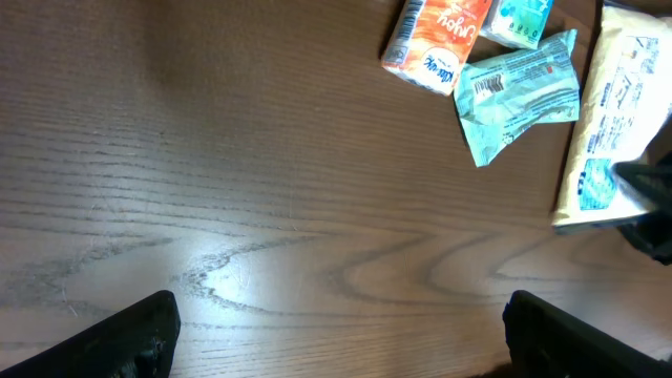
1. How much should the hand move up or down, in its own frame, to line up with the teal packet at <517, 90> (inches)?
1.0 inches up
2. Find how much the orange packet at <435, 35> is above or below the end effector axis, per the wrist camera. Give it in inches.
2.6 inches up
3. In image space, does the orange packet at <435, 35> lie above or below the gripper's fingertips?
above
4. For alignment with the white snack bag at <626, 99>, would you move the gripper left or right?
right
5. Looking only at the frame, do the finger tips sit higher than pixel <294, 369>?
yes
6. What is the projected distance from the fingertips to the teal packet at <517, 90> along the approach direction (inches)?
approx. 7.9 inches
